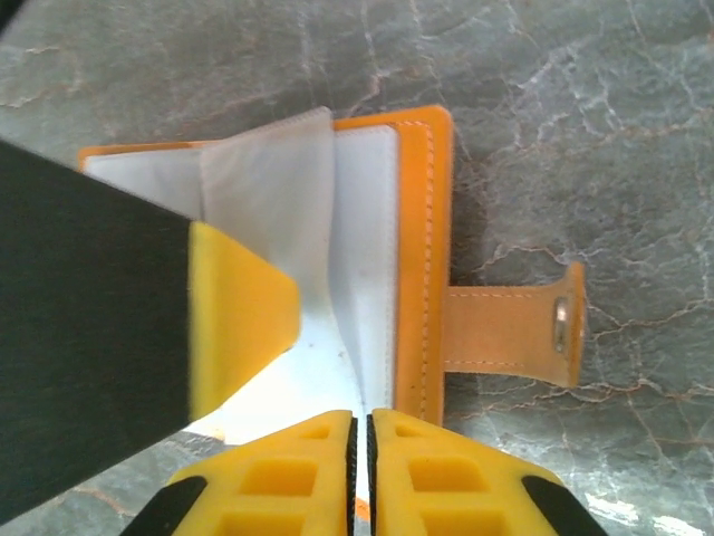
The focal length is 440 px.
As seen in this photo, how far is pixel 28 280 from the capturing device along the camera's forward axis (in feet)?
0.206

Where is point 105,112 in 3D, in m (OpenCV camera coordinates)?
(-0.105, -0.062, 0.177)

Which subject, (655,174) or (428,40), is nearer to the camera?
(655,174)

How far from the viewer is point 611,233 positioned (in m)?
0.101

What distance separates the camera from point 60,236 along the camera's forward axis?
65mm

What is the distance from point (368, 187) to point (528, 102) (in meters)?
0.045

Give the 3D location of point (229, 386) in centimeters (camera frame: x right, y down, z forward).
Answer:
(-2.5, 2.3, 8.1)

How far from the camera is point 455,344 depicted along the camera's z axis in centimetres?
11.0

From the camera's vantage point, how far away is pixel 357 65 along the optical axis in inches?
4.98

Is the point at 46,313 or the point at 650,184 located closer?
the point at 46,313

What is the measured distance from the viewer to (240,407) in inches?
5.47

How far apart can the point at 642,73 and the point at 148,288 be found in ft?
0.364

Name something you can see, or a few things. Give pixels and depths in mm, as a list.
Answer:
- orange cover (424, 247): 100 mm
- lifted sleeve (336, 336): 116 mm

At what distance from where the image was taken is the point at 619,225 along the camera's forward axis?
10.0cm

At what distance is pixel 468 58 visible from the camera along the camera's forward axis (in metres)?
0.112

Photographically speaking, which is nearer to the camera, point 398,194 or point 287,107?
point 398,194

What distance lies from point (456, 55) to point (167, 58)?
10.9 centimetres

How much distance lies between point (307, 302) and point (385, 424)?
1.86 inches
